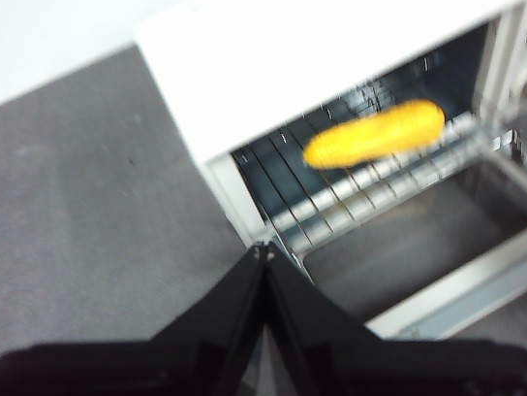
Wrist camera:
Which direction in the image should the corn at pixel (410, 125) move to be in line with the gripper? Say right or left.
left

The oven at pixel (350, 28): move left or right to align with the gripper?
left

Judging by the image, which way, down or up, should the oven at pixel (350, 28) go to reach the corn at pixel (410, 125)?
down

